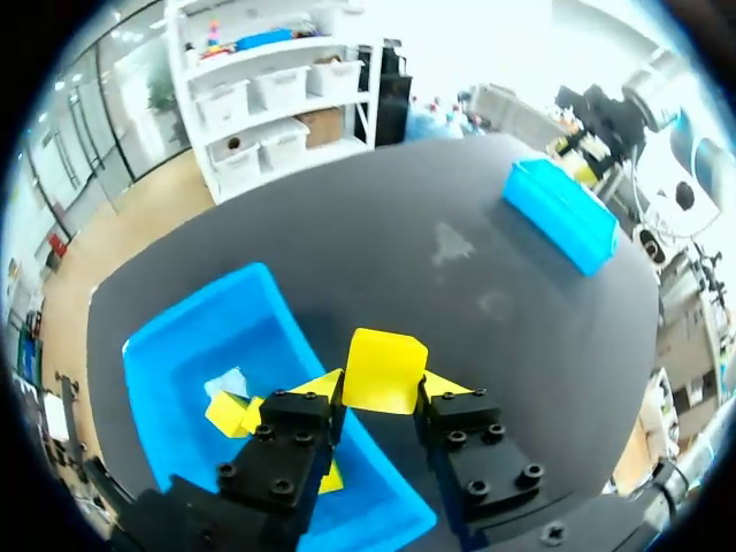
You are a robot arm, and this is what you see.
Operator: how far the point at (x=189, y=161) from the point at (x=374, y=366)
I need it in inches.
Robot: Best guess: 110.7 in.
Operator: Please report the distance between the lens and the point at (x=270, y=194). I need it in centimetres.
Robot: Roughly 32.8 cm.
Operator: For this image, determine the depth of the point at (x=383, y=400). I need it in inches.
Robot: 3.8 in, roughly.
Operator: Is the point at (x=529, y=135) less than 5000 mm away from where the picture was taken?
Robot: Yep.
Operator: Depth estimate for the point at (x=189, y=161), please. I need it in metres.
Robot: About 1.684 m.
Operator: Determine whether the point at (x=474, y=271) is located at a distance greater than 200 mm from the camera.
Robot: Yep.
